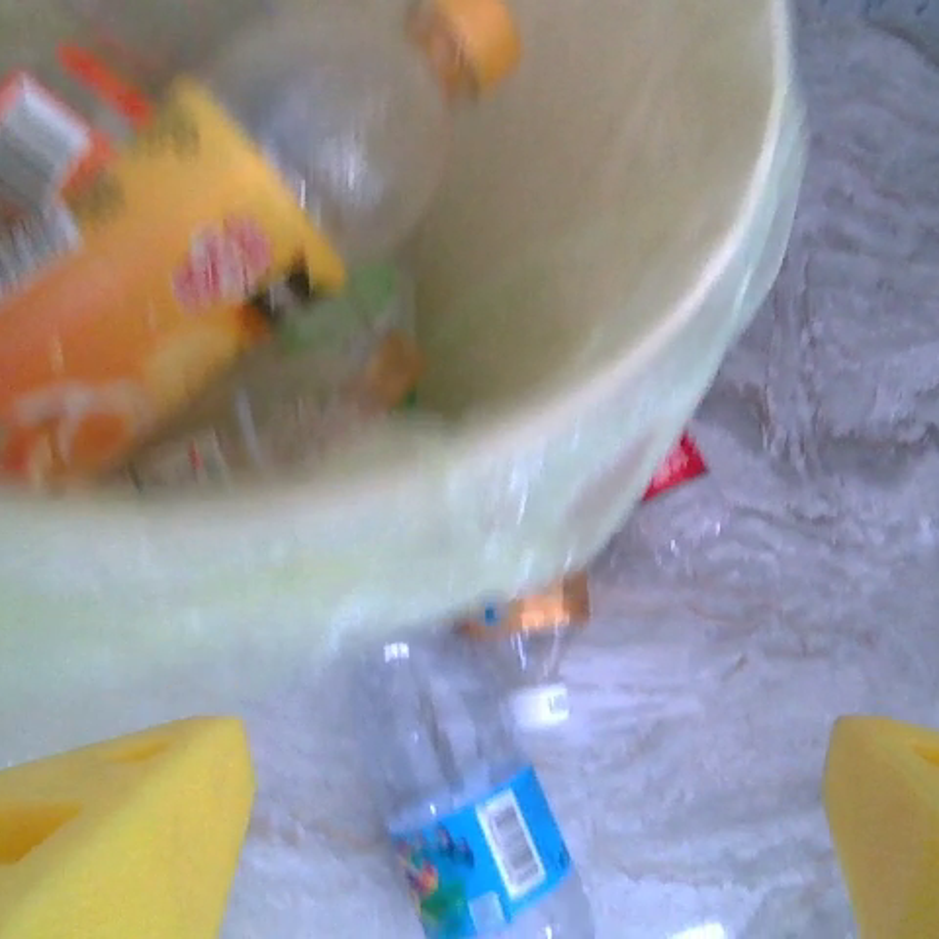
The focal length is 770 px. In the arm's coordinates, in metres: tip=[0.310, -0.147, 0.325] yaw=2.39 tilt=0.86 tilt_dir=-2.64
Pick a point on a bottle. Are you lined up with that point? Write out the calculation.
Bottle: pixel (484, 855)
Where the gripper would land if lowered vertically: (320, 755)
Offset right in the picture ~ 0.062 m
Offset up in the picture ~ -0.038 m
Picture right, in the arm's axes = (cos(yaw), sin(yaw)) = (cos(2.39), sin(2.39)) = (-0.731, 0.683)
Picture up, in the arm's axes = (-sin(yaw), cos(yaw)) = (-0.683, -0.731)
Move = offset right * picture right + offset up * picture up = 0.062 * (-0.731, 0.683) + (-0.038) * (-0.683, -0.731) = (-0.019, 0.070) m
Goal = tip + move = (0.310, -0.147) + (-0.019, 0.070) = (0.291, -0.077) m
Length of the move = sqrt((-0.019)**2 + 0.070**2) = 0.073 m
Lined up (within 0.02 m)? 0.073 >= 0.02, so no
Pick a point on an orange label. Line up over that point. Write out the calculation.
Orange label: pixel (75, 331)
Where the gripper would land if lowered vertically: (320, 755)
Offset right in the picture ~ -0.083 m
Offset up in the picture ~ 0.095 m
Picture right, in the arm's axes = (cos(yaw), sin(yaw)) = (cos(2.39), sin(2.39)) = (-0.731, 0.683)
Picture up, in the arm's axes = (-sin(yaw), cos(yaw)) = (-0.683, -0.731)
Move = offset right * picture right + offset up * picture up = -0.083 * (-0.731, 0.683) + 0.095 * (-0.683, -0.731) = (-0.004, -0.126) m
Goal = tip + move = (0.310, -0.147) + (-0.004, -0.126) = (0.306, -0.273) m
Length of the move = sqrt((-0.004)**2 + (-0.126)**2) = 0.126 m
Lined up to begin with (within 0.02 m)? 0.126 >= 0.02, so no
